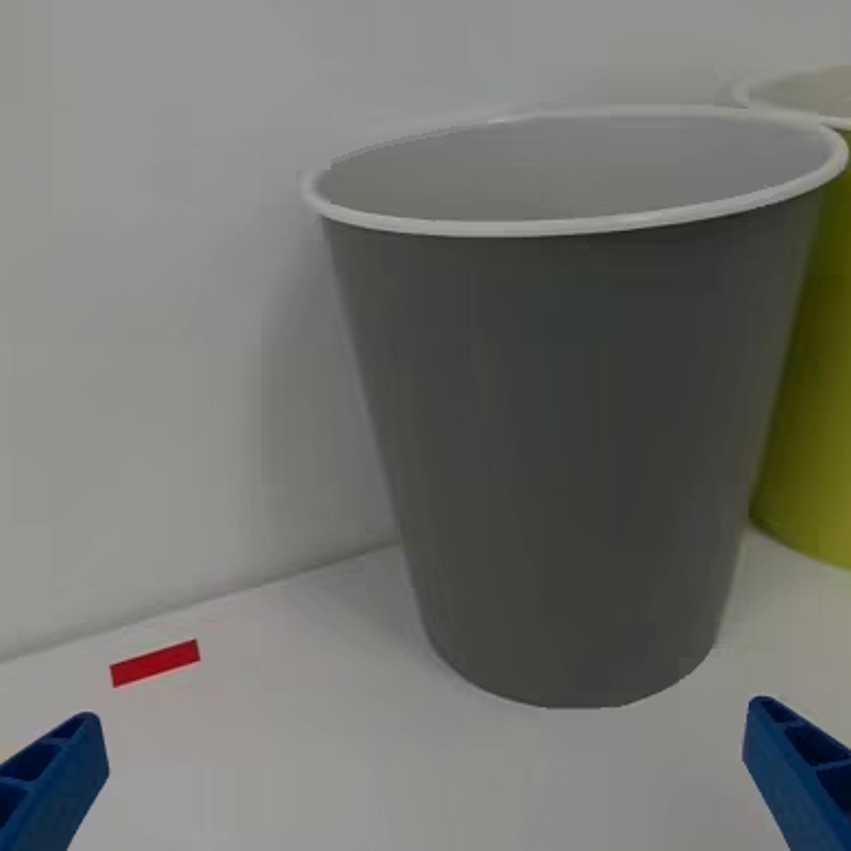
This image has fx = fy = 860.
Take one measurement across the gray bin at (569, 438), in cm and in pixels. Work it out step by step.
Actual span: about 28.4 cm
Opposite edges: (571, 114), (623, 703)
Span in the image = sqrt((623 - 571)^2 + (703 - 114)^2) = 591 px
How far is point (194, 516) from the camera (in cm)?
46.4
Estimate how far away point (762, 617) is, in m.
0.434
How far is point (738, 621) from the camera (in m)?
0.433
